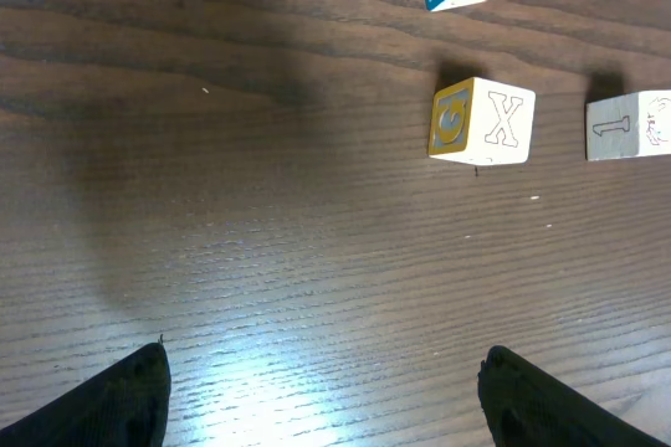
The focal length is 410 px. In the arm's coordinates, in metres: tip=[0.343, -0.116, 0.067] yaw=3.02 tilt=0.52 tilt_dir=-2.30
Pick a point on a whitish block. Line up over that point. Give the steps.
Whitish block: pixel (634, 122)
Where the gripper would land: (265, 298)
Error right in the picture: about 0.167 m
Error up in the picture: about 0.081 m
Picture right, in the arm's axes = (cos(yaw), sin(yaw)) = (cos(3.02), sin(3.02)) = (-0.993, 0.121)
Picture up, in the arm's axes = (-sin(yaw), cos(yaw)) = (-0.121, -0.993)
Move = error right * picture right + error up * picture up = 0.167 * (-0.993, 0.121) + 0.081 * (-0.121, -0.993) = (-0.176, -0.060) m
New position = tip + move = (0.343, -0.116) + (-0.176, -0.060) = (0.167, -0.176) m
Distance to move = sqrt((-0.176)^2 + (-0.060)^2) = 0.186 m
Lined up already (within 0.02 m)? 0.186 >= 0.02, so no
